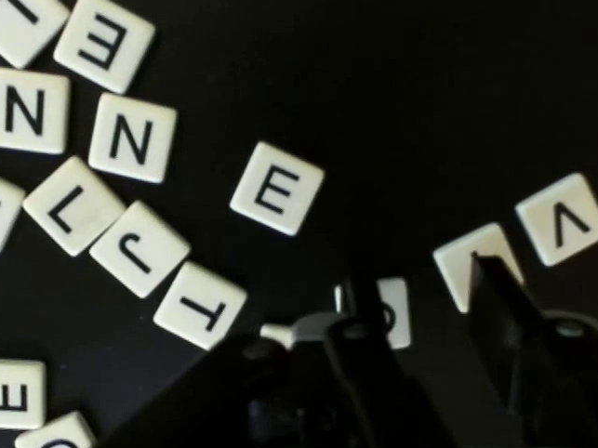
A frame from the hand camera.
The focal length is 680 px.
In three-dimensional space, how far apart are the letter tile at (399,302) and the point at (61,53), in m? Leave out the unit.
0.105

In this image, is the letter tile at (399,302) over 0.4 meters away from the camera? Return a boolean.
false

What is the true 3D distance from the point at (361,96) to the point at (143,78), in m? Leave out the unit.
0.054

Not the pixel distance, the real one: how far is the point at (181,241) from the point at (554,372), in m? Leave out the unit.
0.097

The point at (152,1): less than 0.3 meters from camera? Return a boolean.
true

